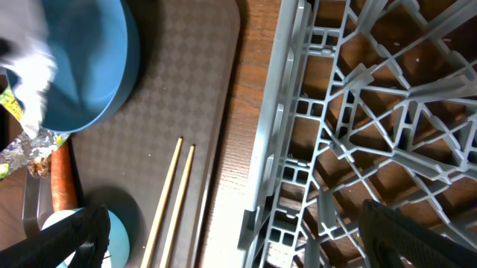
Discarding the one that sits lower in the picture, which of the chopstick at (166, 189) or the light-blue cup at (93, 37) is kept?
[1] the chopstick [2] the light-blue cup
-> 2
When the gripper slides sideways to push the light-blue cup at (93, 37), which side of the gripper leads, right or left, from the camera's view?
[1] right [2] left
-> 2
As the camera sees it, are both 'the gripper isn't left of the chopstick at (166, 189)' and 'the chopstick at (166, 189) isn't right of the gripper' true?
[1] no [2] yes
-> 2
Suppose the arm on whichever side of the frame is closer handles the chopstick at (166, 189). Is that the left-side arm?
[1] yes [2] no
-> 1
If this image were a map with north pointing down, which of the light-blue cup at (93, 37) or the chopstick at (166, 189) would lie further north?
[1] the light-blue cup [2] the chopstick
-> 2
